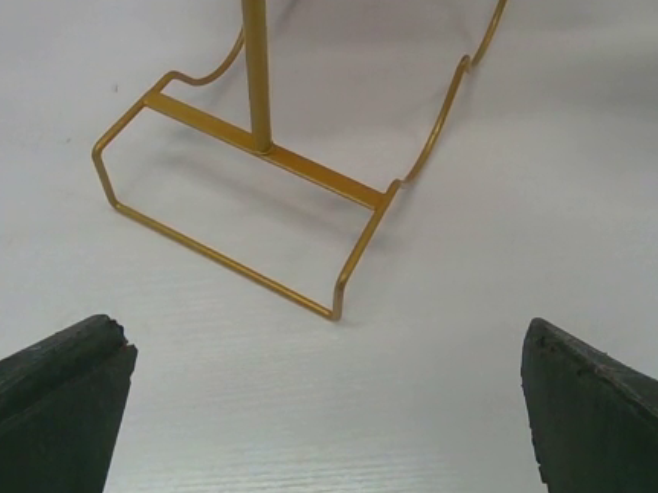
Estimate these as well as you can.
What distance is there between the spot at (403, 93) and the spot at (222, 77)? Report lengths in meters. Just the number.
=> 0.123
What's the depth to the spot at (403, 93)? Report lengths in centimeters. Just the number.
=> 44.3
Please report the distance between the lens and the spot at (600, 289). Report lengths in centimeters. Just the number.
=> 37.2
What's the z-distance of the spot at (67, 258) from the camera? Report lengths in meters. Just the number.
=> 0.379
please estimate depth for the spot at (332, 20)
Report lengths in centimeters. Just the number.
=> 47.7
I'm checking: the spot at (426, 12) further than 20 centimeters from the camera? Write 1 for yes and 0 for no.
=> 1
